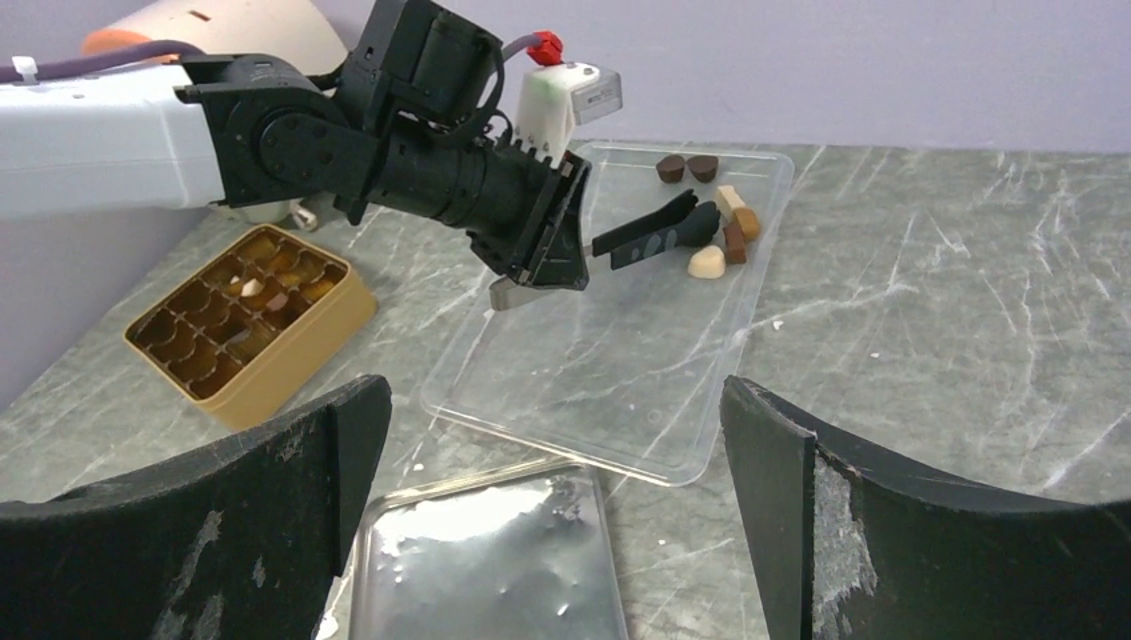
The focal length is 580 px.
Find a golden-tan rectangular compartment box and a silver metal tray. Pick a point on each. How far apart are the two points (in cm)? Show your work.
Golden-tan rectangular compartment box: pixel (248, 327), depth ≈ 55.8 cm
Silver metal tray: pixel (484, 554), depth ≈ 40.8 cm
Offset across the image ≈ 29.8 cm
Depth offset = 55.8 − 40.8 = 15.0 cm
Distance = √(offset across the image² + depth offset²) = √(29.8² + 15.0²) = 33.4 cm
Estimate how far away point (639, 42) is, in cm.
60.6
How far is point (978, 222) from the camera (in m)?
0.506
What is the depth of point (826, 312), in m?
0.479
